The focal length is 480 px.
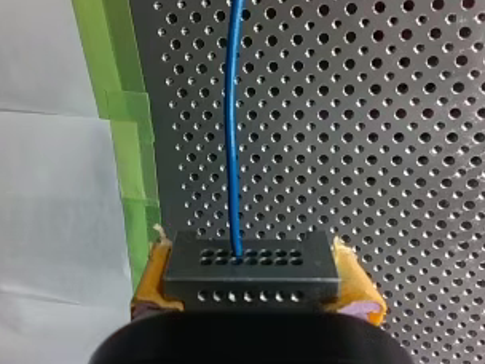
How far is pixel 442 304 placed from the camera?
454mm

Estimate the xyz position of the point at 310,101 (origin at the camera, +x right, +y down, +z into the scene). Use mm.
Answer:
(56, -66, 395)

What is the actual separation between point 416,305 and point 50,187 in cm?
38.7

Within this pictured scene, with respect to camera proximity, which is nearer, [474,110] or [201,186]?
[474,110]

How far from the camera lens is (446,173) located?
398 millimetres

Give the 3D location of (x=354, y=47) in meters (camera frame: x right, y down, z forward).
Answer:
(0.086, -0.103, 0.369)

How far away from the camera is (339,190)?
42.5 cm

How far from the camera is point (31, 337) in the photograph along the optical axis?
2.071 feet

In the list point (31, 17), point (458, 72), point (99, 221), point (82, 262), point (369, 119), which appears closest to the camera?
point (458, 72)

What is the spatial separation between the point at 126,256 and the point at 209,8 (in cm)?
27.2

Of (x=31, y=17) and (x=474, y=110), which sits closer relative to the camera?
(x=474, y=110)

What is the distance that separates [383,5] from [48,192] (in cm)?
36.9

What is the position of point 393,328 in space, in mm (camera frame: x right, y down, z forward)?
(152, 147, 481)

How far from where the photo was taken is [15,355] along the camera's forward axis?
65.7 centimetres

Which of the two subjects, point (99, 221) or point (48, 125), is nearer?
point (48, 125)

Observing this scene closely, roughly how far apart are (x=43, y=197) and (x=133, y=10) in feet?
0.755

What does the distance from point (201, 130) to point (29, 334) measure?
0.400 metres

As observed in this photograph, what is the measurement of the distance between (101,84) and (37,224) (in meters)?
0.199

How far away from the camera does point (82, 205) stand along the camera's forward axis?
50.1 cm

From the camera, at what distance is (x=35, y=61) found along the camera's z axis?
1.424 feet

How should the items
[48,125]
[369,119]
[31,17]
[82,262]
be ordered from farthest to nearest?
[82,262] → [48,125] → [31,17] → [369,119]

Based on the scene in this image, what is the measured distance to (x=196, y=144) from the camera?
434 millimetres

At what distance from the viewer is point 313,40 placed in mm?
373
